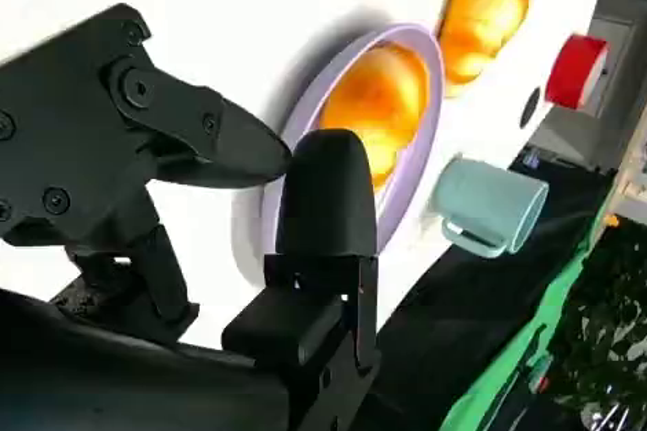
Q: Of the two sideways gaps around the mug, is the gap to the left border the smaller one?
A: no
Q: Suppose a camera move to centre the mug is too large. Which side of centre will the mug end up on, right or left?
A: left
